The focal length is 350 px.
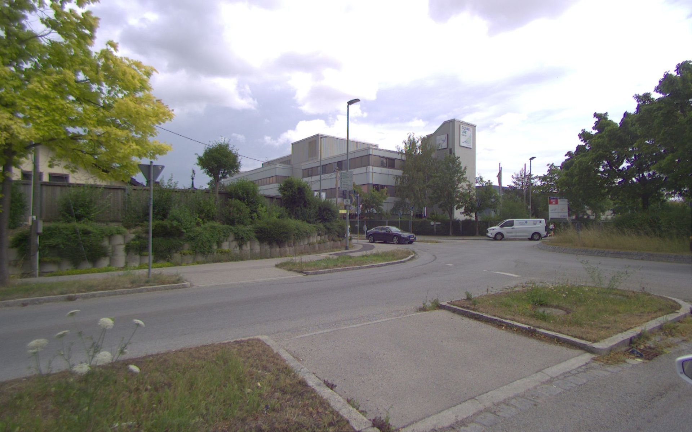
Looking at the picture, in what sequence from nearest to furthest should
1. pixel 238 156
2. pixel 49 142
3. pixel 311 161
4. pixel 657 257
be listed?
pixel 49 142 < pixel 657 257 < pixel 238 156 < pixel 311 161

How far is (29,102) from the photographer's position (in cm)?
690

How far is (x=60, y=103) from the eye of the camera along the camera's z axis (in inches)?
292

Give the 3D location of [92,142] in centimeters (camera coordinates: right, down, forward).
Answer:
(-584, -168, 809)

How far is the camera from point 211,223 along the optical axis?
1548cm

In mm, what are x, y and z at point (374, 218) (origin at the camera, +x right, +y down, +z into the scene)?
(3250, -33, 45118)

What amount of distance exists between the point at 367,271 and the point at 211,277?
436 centimetres

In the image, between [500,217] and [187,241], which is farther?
[500,217]

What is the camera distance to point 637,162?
20630 mm

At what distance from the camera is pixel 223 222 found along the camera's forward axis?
16.5 m

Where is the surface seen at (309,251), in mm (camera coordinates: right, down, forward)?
(-1985, 1593, 18110)

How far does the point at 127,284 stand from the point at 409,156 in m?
46.8

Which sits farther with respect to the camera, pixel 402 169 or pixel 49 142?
pixel 402 169

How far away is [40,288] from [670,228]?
23.2m

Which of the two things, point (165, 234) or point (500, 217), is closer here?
point (165, 234)

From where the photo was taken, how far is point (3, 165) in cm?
735

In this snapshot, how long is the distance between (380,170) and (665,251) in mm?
44276

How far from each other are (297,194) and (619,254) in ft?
51.4

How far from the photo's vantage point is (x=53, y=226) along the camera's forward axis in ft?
40.6

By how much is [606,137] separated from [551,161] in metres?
25.3

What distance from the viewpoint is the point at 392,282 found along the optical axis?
856 cm

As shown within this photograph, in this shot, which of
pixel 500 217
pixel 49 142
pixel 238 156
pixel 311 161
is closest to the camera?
pixel 49 142

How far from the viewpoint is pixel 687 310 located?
19.0 feet
